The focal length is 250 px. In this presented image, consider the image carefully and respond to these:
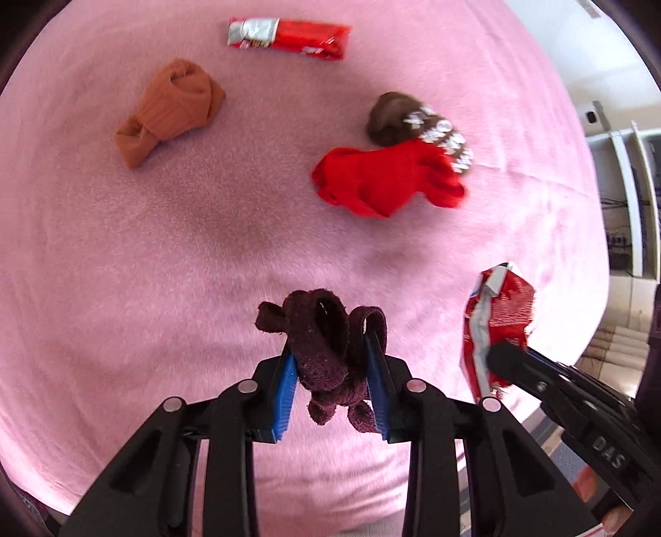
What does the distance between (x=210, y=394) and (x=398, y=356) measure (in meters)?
0.14

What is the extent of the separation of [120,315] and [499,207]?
0.33 meters

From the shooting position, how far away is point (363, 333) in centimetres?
11.2

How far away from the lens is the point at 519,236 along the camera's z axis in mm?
213

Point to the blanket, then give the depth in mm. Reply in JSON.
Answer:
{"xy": [123, 269], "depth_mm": 130}

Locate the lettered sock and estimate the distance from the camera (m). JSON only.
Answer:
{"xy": [417, 123], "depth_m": 0.147}

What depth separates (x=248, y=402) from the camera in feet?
0.23

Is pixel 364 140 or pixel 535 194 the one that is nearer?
pixel 364 140

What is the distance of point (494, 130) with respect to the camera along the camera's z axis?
199 millimetres

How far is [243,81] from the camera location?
0.454 feet

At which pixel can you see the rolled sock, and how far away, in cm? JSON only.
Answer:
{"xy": [169, 111], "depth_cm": 10.7}

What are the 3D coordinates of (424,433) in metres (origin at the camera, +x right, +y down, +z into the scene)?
(0.025, 0.041, 0.055)

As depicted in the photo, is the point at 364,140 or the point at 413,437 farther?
the point at 364,140

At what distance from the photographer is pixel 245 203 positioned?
0.15m

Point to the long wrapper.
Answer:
(288,38)

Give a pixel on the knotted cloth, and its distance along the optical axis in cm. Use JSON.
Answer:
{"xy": [383, 181], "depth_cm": 13.1}

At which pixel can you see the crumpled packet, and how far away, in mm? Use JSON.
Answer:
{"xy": [495, 318], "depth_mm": 120}

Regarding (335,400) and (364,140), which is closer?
(335,400)

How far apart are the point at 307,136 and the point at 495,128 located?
21.2 centimetres

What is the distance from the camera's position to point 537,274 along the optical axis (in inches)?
8.89

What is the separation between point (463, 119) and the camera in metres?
0.19

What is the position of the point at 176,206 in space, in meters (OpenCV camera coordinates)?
(-0.098, -0.045, 0.137)

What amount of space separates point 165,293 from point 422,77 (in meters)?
0.28
